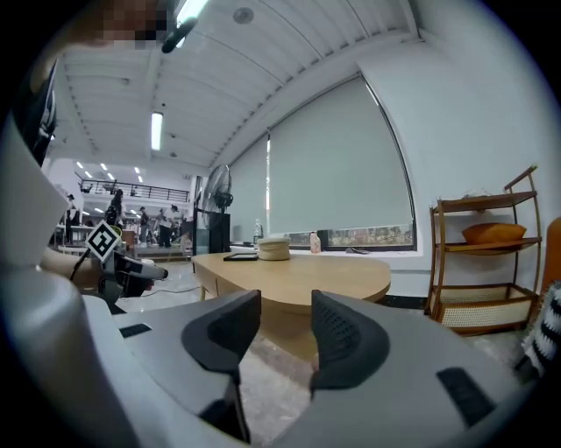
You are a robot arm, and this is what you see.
Query: Work out how far the surface at (226, 260) is from the camera's viewpoint. Use meters. A rough figure will do.
Result: 0.6
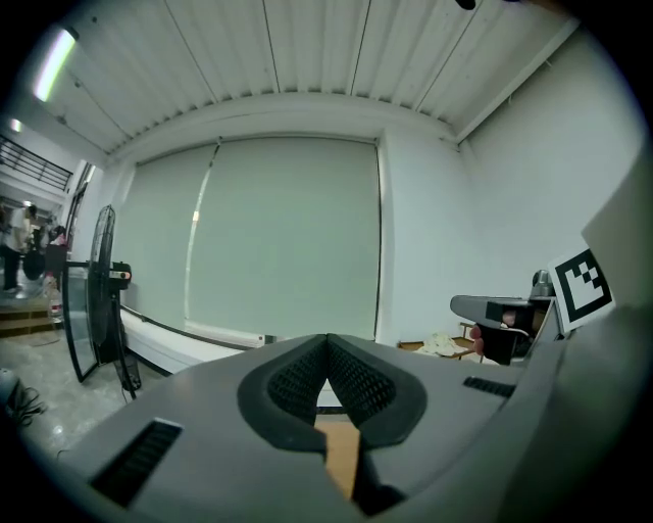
Query: Work out how far the surface at (300, 334) is from the camera's viewpoint. Use meters. A rough figure will do.
Result: 1.3
